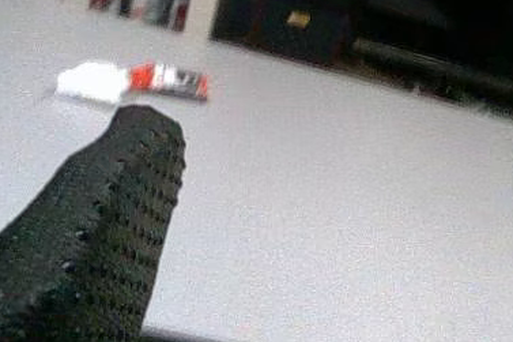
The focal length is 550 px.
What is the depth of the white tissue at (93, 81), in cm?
57.8
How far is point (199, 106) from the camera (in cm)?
62.1
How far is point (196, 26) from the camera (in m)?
1.32
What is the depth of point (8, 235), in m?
0.07
